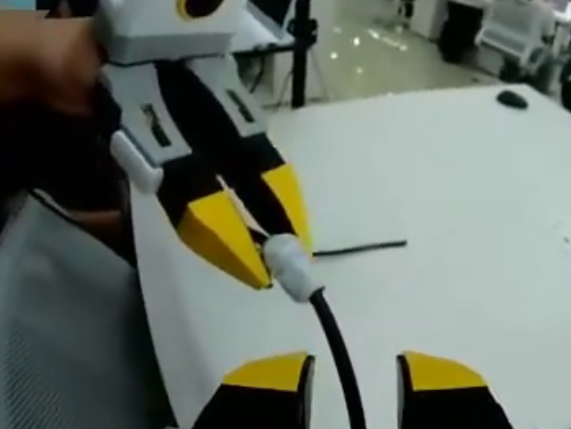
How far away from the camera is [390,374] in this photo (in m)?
0.316

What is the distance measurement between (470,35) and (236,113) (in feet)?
12.344

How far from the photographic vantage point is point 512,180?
542mm

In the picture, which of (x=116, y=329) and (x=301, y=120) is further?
(x=301, y=120)

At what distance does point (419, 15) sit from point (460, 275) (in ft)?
14.278

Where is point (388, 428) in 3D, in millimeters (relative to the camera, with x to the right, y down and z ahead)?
(88, 206, 275)

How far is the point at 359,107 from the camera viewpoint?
70.7 centimetres

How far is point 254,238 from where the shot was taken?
6.03 inches

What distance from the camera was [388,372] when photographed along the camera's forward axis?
318mm

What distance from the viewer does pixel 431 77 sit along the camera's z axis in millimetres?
2898

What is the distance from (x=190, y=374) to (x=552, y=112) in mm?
1125

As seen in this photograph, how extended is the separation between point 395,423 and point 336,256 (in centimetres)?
21.5

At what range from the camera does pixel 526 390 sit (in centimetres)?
28.0

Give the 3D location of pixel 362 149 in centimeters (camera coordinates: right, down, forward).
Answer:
(13.4, -11.3, 59.1)

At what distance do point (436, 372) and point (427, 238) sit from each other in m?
0.394

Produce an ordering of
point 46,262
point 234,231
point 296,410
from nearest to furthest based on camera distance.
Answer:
1. point 296,410
2. point 234,231
3. point 46,262

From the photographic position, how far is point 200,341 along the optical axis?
1.125 feet

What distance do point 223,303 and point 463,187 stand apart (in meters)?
0.422

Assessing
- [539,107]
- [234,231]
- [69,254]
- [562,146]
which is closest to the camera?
[234,231]

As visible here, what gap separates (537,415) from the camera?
256 mm

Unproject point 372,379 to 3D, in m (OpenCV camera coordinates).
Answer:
(0.081, 0.167, 0.313)

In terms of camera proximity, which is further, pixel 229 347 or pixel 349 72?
pixel 349 72

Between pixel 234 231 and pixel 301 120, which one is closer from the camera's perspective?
pixel 234 231
